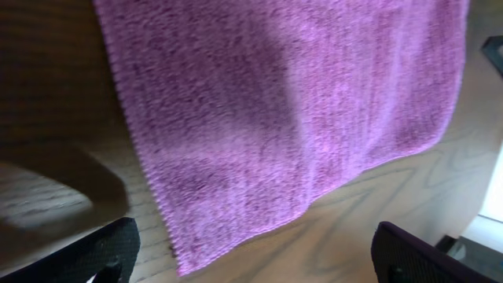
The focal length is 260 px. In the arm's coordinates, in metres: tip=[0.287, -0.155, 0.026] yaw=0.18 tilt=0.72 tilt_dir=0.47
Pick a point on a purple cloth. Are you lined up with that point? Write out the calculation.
Purple cloth: at (284, 93)
Going straight down, the gripper lands at: (207, 200)
Offset right in the image ~ 0.046 m
Offset up in the image ~ 0.047 m
Image right, in the arm's axes = (cos(yaw), sin(yaw)) = (cos(0.18), sin(0.18)) = (0.984, 0.179)
Image up, in the arm's axes = (-sin(yaw), cos(yaw)) = (-0.179, 0.984)
Move = offset right * image right + offset up * image up = 0.046 * (0.984, 0.179) + 0.047 * (-0.179, 0.984) = (0.037, 0.054) m
Goal = tip + move = (0.287, -0.155) + (0.037, 0.054) = (0.324, -0.101) m
Distance to move = sqrt(0.037**2 + 0.054**2) = 0.065 m
Lined up (within 0.02 m)? 0.065 >= 0.02, so no
